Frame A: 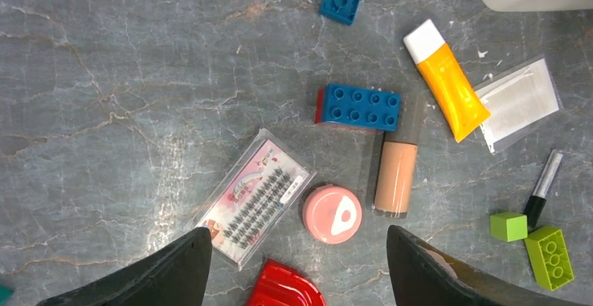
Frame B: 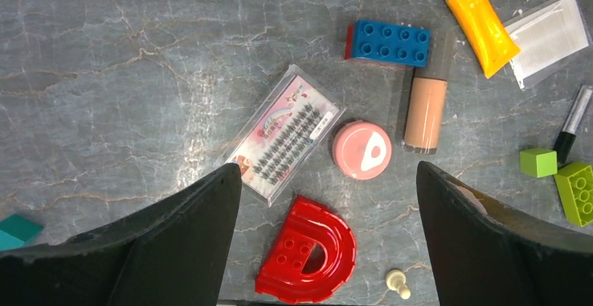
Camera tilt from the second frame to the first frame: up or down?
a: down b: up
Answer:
b
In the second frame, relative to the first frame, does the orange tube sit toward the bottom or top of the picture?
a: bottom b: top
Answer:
b
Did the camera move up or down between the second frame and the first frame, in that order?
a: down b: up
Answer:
b
